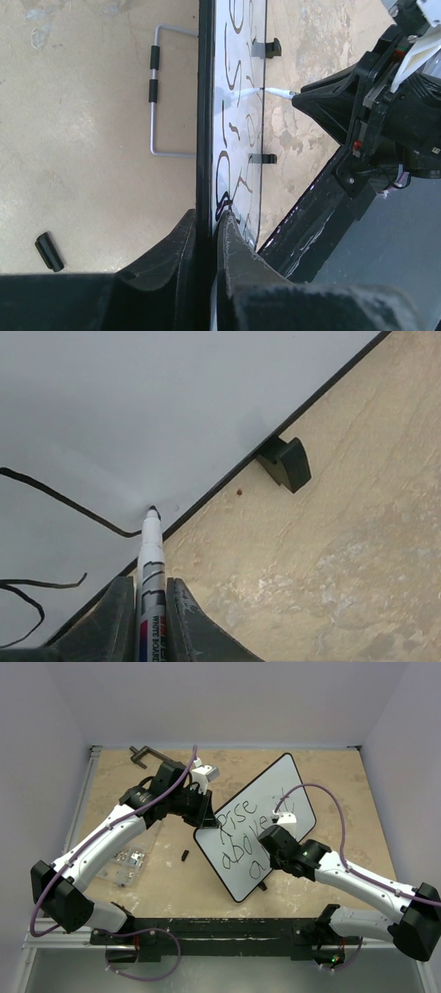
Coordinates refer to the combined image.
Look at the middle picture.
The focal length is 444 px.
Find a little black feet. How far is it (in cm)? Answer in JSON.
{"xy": [284, 461], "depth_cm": 20.4}
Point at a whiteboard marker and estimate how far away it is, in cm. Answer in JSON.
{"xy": [150, 569], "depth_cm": 14.4}
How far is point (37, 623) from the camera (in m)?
0.21
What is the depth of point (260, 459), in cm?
22.5
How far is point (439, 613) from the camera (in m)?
0.26
